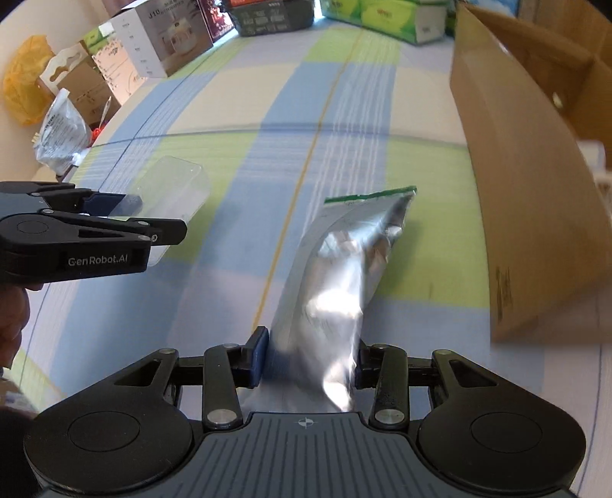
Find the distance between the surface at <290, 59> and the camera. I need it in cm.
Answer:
Depth: 37.5 centimetres.
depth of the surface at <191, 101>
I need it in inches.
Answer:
The surface at <191, 101> sits about 14.3 inches away.
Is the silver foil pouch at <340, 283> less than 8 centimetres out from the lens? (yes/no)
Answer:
No.
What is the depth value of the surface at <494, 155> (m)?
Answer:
Around 0.176 metres.
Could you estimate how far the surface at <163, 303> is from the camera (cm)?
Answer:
It's 22.1 centimetres away.
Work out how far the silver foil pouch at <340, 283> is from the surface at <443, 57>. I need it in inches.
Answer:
18.3 inches or so.
